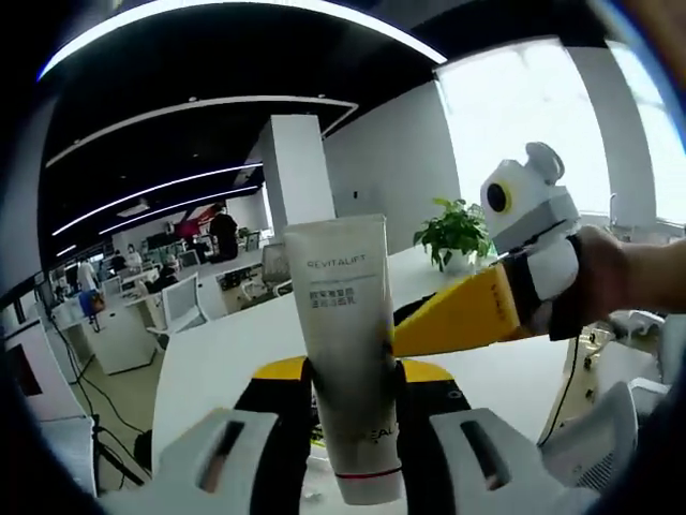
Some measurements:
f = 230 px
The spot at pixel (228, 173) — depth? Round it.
466 cm
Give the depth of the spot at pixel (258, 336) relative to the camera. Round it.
76 cm
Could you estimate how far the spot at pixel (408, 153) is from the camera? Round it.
264 cm
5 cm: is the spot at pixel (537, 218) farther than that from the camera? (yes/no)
yes
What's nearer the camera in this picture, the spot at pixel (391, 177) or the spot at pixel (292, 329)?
the spot at pixel (292, 329)
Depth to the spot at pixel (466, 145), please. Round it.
204 cm
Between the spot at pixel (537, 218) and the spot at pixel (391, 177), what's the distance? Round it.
311 cm
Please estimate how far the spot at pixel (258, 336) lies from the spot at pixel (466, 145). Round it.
259 cm
